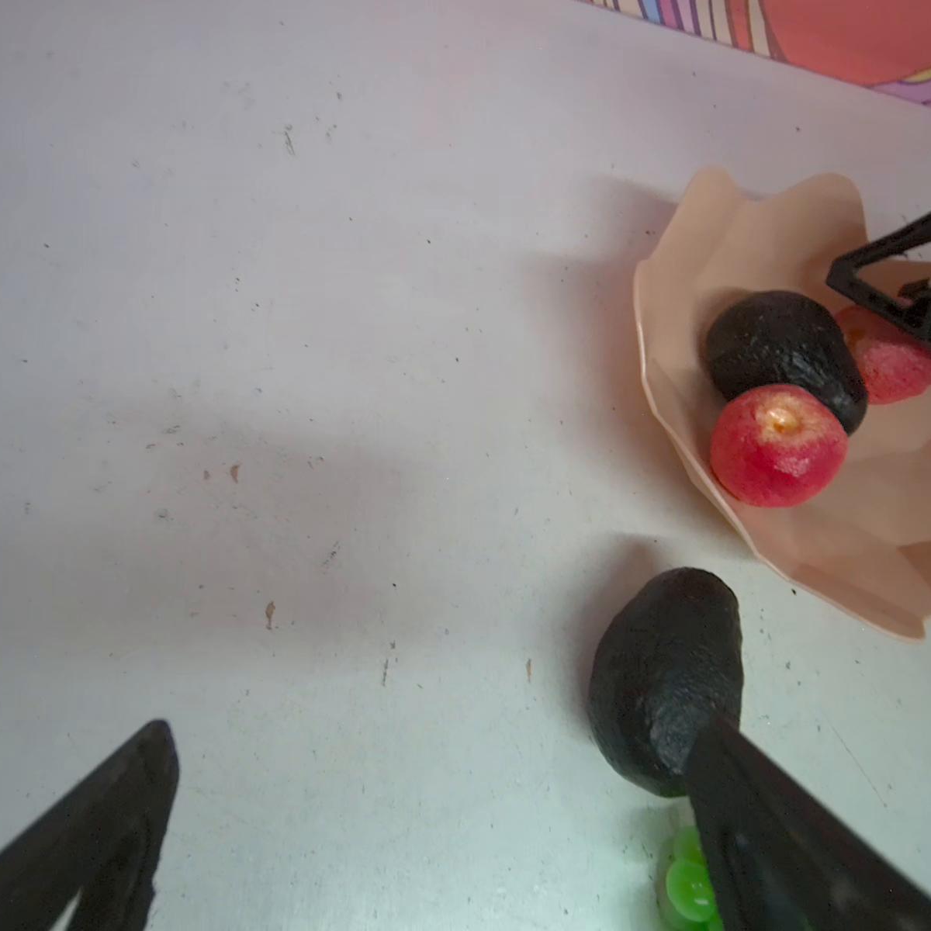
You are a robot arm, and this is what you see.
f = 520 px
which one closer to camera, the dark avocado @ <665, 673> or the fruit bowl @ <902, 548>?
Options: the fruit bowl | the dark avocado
the dark avocado
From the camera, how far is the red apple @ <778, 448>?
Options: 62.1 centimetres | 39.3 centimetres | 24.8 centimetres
24.8 centimetres
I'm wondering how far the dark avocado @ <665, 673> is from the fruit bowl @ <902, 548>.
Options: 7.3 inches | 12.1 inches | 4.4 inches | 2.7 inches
7.3 inches
